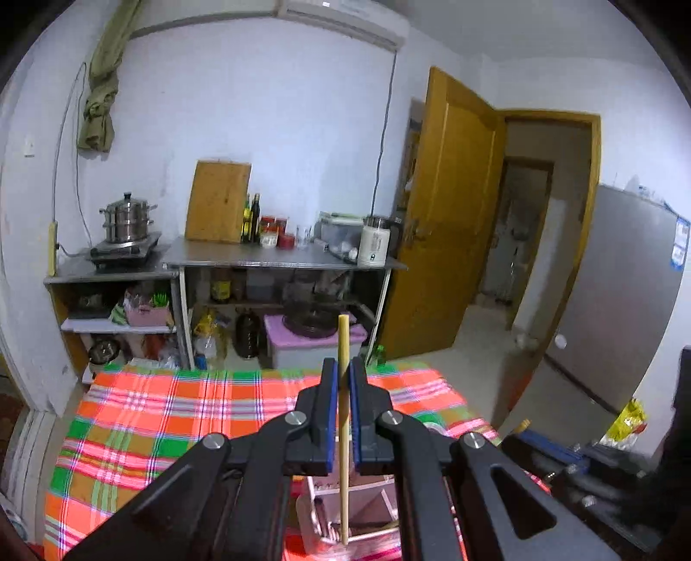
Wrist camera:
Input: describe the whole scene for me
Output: A home kitchen area with white walls, a metal-topped counter holding a steel pot, a wooden board and bottles, and an open wooden door next to a grey fridge. In front is a surface covered with a bright plaid cloth, with a pale pink container on it. Two dark gripper fingers reach in from the bottom with a thin light-colored stick between them.
Input: Ranking the pinkish utensil holder at 371,505 and the spot at pixel 497,299 by distance from the camera, which comes out farther? Format: JSON
Output: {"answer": "spot at pixel 497,299"}
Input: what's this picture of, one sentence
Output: A robot gripper with a thin stick over a plaid-covered surface in a home kitchen area.
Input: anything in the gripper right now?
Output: Yes, a thin light wooden-looking stick is held upright between the fingers.
Input: What's the distance to the spot at pixel 194,156 from the camera position? Give it in metres. Roughly is fine. Format: JSON
Output: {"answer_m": 1.1}
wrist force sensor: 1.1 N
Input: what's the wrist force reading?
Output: 1.1 N
